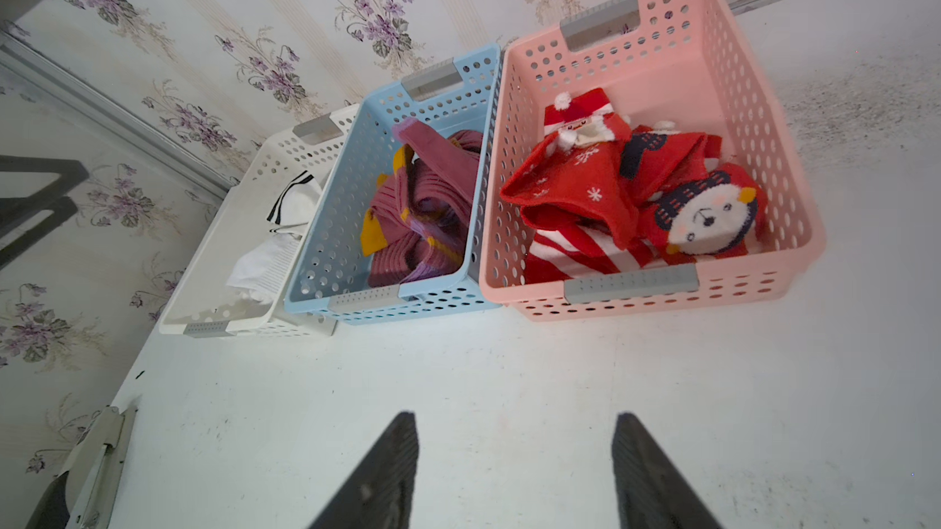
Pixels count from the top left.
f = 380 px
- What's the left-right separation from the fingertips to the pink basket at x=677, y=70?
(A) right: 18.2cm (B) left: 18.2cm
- A
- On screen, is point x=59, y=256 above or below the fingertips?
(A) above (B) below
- A
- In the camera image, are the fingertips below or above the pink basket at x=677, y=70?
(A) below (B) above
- A
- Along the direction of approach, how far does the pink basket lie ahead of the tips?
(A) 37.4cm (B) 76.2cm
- A
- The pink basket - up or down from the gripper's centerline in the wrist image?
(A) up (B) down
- A
